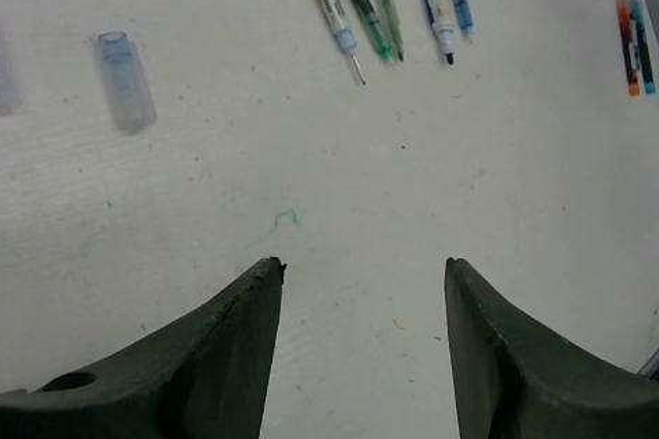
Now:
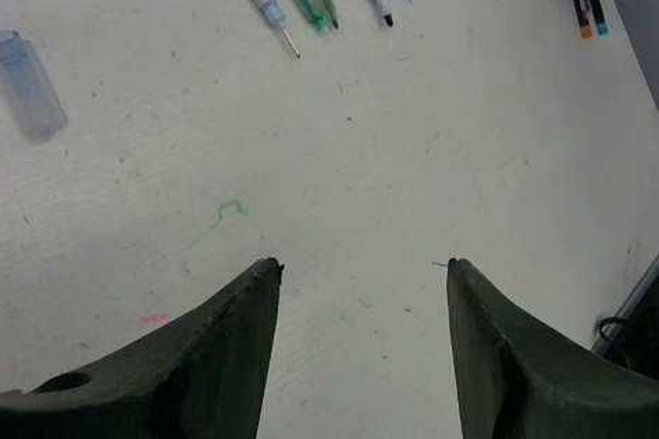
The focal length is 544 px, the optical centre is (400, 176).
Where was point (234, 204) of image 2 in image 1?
[290, 214]
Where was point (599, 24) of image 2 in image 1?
[648, 83]
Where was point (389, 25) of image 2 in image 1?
[450, 63]
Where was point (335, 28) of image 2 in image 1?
[400, 60]
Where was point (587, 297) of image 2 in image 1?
[610, 351]
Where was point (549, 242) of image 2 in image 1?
[579, 291]
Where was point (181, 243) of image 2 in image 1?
[239, 244]
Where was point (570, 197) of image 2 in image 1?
[603, 249]
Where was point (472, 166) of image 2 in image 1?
[512, 206]
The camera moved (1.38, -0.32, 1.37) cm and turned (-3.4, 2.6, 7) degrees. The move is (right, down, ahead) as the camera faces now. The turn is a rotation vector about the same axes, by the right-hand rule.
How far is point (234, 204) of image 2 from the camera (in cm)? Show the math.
Same point in image 1: (290, 214)
Lens distortion: small
Corrected for the turn = (290, 214) rotated by (3.4, -2.6, -7) degrees = (268, 197)
Disparity in x = 268 − 234 = 34 px
Pixels from centre = 268 − 400 = -132 px
Depth = (focal length × move right − pixels from centre × move ahead) ÷ disparity = (544 × 1.38 − (-132) × 1.37) ÷ 34 = (750.72 − (-180.84)) ÷ 34 = 931.56 ÷ 34 = 27.4 cm
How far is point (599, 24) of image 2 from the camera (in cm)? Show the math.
Same point in image 1: (648, 83)
Lens distortion: small
Corrected for the turn = (648, 83) rotated by (3.4, -2.6, -7) degrees = (607, 24)
Disparity in x = 607 − 599 = 8 px, too small to triangulate
Estimated depth ≈ 59.9 cm
